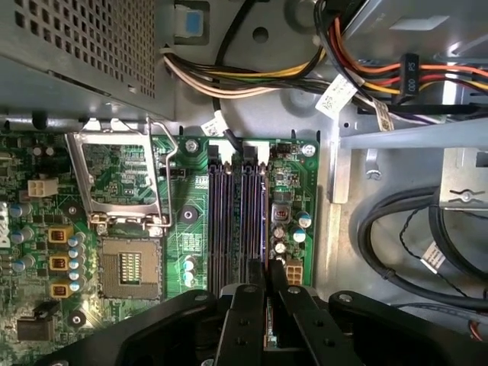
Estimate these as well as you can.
How far away does the CPU socket sit from the point where this was shot? Roughly is fine. Tell me briefly.
Roughly 20 cm from the viewpoint.

Width of the CPU socket please. Roughly is fine. Tell me briefly.
roughly 4 cm

Give me the range from the camera to the ram. Roughly is fine. Tell me briefly.
18 cm from the camera.

